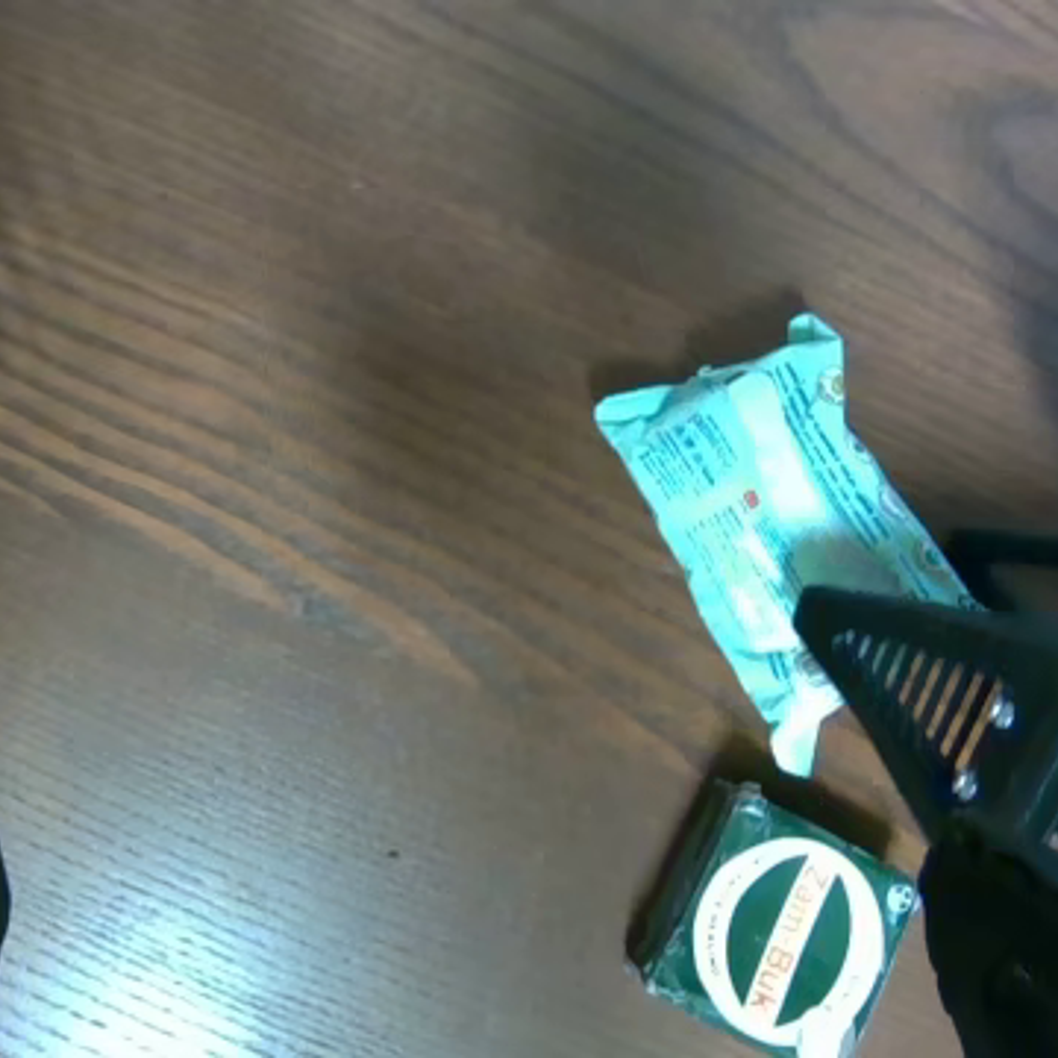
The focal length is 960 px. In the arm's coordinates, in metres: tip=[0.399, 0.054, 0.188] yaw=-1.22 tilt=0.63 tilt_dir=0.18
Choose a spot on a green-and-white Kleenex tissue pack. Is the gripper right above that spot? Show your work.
Green-and-white Kleenex tissue pack: at (780, 512)
Going straight down, the gripper lands at: (374, 747)
Offset right in the picture ≈ 0.115 m
Offset up in the picture ≈ 0.069 m
Picture right, in the arm's axes = (cos(yaw), sin(yaw)) = (cos(-1.22), sin(-1.22)) = (0.344, -0.939)
Picture up, in the arm's axes = (-sin(yaw), cos(yaw)) = (0.939, 0.344)
Move = offset right · picture right + offset up · picture up = 0.115 · (0.344, -0.939) + 0.069 · (0.939, 0.344) = (0.104, -0.084) m
Target = tip + move = (0.399, 0.054) + (0.104, -0.084) = (0.503, -0.030) m
Distance to move = √(0.104² + (-0.084)²) = 0.134 m
Lined up (within 0.02 m)? 0.134 ≥ 0.02, so no
